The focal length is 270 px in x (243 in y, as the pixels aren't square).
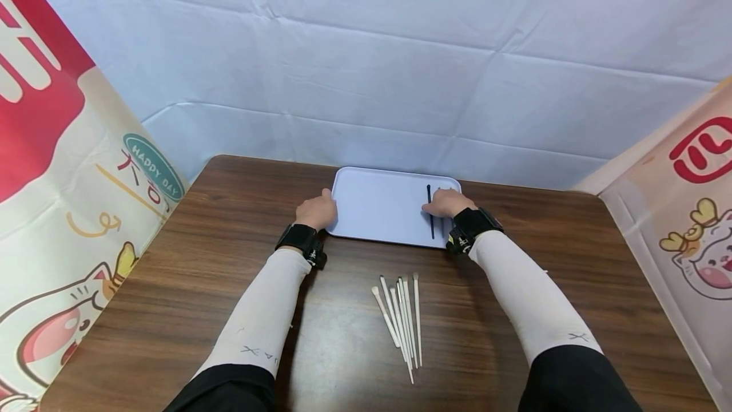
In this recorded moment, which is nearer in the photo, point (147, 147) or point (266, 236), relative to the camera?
point (266, 236)

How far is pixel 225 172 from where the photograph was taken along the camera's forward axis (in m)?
0.70

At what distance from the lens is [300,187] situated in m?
0.68

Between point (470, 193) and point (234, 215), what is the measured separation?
56.1cm

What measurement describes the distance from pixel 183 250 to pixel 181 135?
0.32m

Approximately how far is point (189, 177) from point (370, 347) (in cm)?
65.0

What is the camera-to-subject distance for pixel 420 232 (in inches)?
23.43

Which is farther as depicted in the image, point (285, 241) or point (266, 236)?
point (266, 236)

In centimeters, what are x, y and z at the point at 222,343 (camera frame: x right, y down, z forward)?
(-16.0, 17.9, 31.9)

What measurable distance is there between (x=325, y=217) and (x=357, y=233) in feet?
0.30

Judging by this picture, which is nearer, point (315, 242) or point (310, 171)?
point (315, 242)

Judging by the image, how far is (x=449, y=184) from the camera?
26.83 inches

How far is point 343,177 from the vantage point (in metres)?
0.69

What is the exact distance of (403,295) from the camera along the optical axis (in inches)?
19.93

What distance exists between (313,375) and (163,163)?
66.3 centimetres

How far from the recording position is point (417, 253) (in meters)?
0.58

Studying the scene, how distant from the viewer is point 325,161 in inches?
28.24

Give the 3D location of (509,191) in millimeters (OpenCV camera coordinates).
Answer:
(375, -38, 680)

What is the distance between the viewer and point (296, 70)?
484 millimetres

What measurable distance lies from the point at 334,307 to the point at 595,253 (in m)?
0.55

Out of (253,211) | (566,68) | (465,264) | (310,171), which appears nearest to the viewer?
(566,68)

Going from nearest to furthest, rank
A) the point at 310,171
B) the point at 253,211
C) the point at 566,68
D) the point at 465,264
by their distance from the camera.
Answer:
the point at 566,68 < the point at 465,264 < the point at 253,211 < the point at 310,171

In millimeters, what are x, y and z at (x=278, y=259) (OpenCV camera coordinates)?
(-128, 96, 433)
